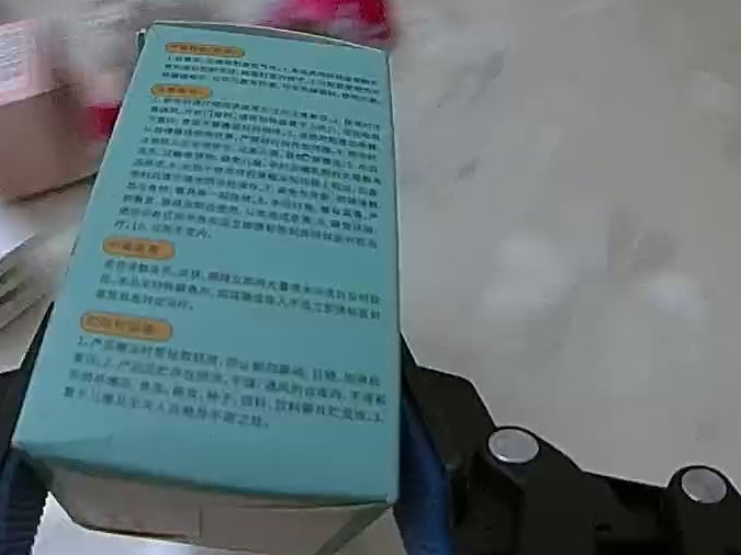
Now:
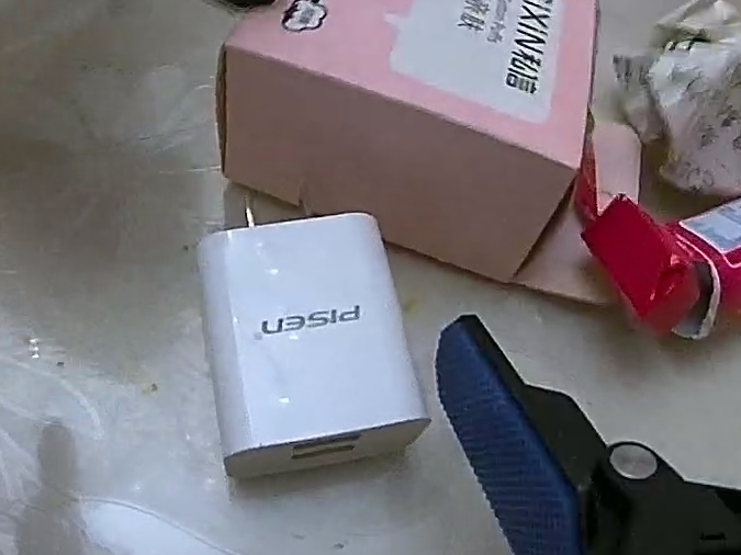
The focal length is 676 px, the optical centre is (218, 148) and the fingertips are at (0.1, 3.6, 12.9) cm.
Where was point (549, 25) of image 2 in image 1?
[20, 43]
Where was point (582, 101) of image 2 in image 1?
[47, 65]
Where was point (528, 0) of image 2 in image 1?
[6, 39]
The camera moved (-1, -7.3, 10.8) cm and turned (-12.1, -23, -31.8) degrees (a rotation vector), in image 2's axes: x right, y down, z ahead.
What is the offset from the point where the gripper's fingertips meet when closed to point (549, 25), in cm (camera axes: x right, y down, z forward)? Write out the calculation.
In image 1: (20, 43)
Lens distortion: too large to triangulate
Depth: about 14.1 cm
Right of the camera: about 7.7 cm
Down from the camera: about -2.8 cm
From the fingertips = (right, down, depth) - fingertips = (7.7, -2.8, 14.1) - (0.1, 3.6, 12.9) = (7.6, -6.4, 1.2) cm
Between the fingers? no
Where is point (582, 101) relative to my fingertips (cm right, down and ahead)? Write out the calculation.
In image 1: (47, 65)
Lens distortion: large, but it has little effect on this depth
Without the rotation = (47, 65) rotated by (12.1, 23, 31.8) degrees = (423, -87)
Parallax in y = -87 - 101 = -188 px
Pixels from centre = -87 - 148 = -235 px
Depth = (focal length * move down - pixels from centre * move ahead) / parallax = (676 * (-7.3) - (-235) * 10.8) / (-188) = (-4934.8 - (-2538)) / (-188) = -2396.8 / (-188) = 12.7 cm
Right of the camera: about 7.6 cm
Down from the camera: about -1.0 cm
From the fingertips = (right, down, depth) - fingertips = (7.6, -1.0, 12.7) - (0.1, 3.6, 12.9) = (7.5, -4.6, -0.2) cm
Between the fingers? no
